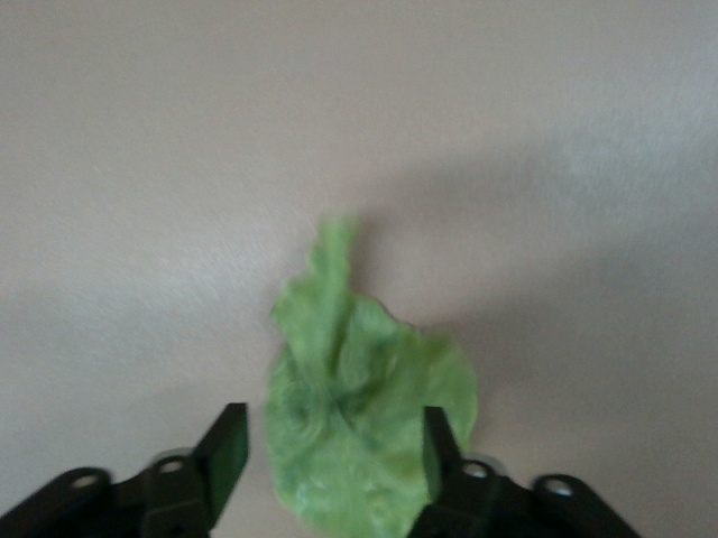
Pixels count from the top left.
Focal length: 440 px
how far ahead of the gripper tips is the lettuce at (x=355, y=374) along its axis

about 3.7cm

